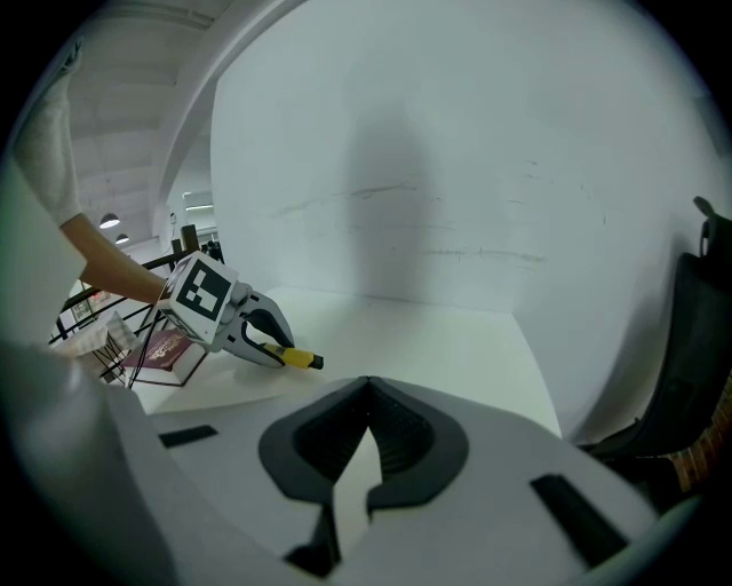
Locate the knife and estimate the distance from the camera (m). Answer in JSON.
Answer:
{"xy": [295, 358], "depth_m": 0.242}

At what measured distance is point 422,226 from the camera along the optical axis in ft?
1.241

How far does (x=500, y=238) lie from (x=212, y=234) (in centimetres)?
595.1

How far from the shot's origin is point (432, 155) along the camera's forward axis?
308 mm

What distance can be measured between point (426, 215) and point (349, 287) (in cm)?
30.0

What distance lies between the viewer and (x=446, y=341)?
11.86 inches

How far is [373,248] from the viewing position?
0.452m

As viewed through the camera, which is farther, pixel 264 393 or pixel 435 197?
pixel 435 197

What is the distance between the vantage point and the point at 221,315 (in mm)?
161

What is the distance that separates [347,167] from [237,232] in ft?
2.231

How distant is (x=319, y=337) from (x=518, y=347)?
0.392 meters

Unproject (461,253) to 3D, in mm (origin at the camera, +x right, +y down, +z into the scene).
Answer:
(211, -89, 362)

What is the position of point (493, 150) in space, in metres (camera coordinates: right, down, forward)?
(0.259, -0.296, 0.251)

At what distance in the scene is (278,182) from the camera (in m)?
0.505

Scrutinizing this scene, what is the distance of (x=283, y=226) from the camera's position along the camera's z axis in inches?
22.17

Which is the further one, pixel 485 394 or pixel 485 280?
pixel 485 280

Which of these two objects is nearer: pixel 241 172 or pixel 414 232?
pixel 414 232

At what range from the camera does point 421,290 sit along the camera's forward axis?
0.435 meters
